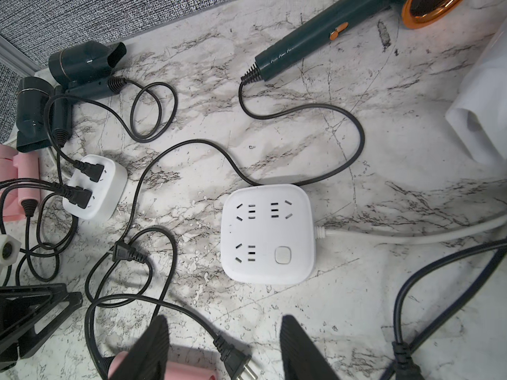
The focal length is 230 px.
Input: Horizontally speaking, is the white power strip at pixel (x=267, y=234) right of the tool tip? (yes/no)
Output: yes
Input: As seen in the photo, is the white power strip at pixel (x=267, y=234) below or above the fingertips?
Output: above
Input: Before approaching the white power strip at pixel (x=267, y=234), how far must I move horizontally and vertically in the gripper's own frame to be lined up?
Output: right by 44 millimetres and down by 52 millimetres
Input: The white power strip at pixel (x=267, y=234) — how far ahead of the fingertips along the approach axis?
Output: 142 millimetres
